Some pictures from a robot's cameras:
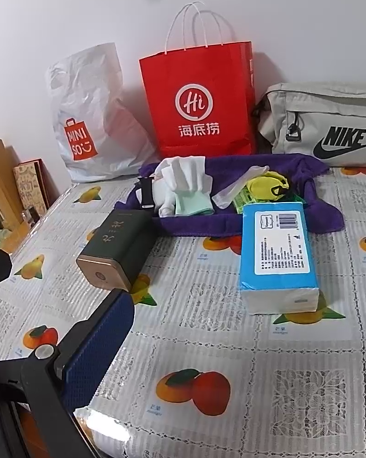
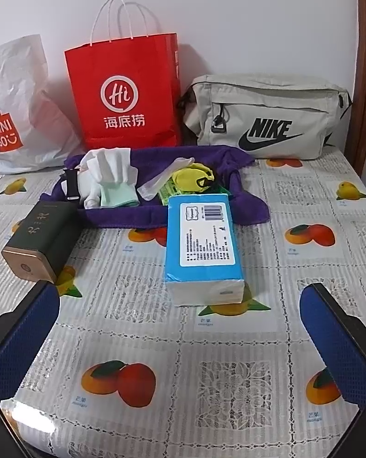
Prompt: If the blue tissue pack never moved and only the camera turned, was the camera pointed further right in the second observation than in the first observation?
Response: yes

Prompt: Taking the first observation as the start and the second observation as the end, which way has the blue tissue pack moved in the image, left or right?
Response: left

